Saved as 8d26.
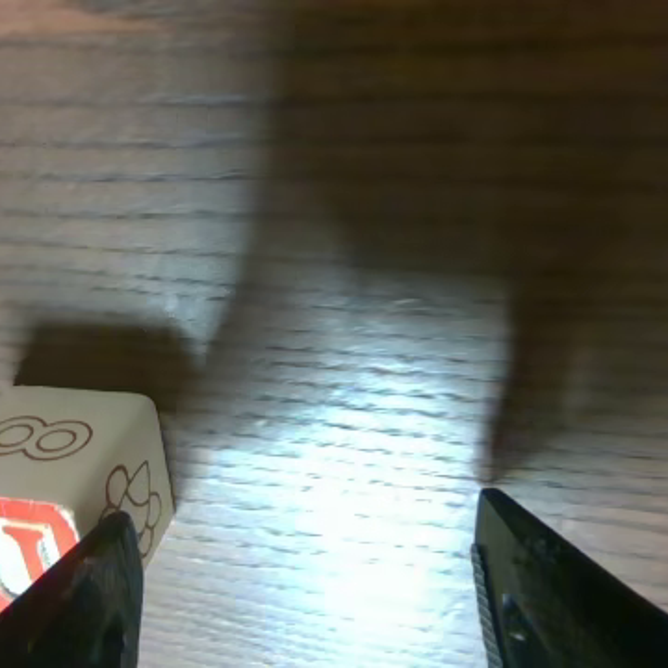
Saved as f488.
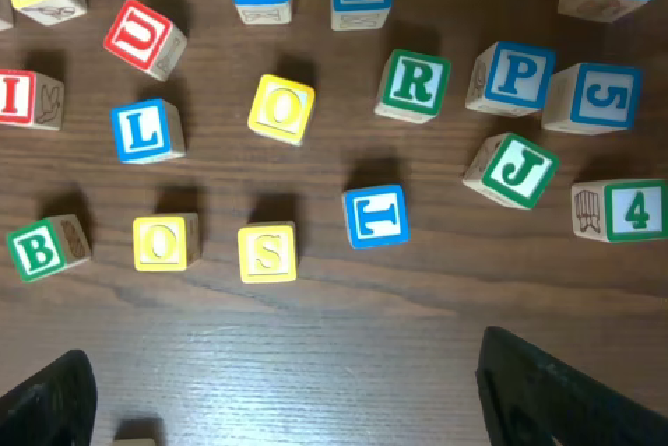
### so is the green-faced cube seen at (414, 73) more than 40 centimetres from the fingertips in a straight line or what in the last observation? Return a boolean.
False

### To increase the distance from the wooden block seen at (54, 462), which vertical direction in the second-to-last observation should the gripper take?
Down

